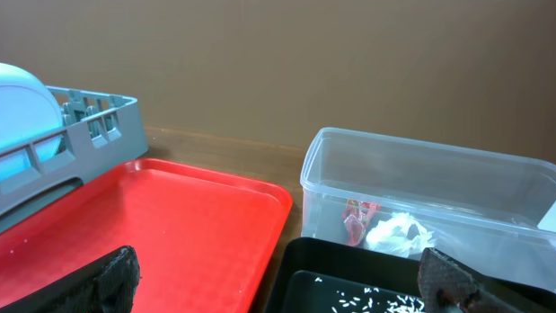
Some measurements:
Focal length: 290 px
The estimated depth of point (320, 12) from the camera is five hundred twelve millimetres.
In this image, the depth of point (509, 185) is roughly four hundred one millimetres.
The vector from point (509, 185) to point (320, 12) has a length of four hundred two millimetres.
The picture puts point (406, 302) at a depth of two hundred ninety-seven millimetres.
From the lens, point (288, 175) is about five hundred twenty millimetres away.
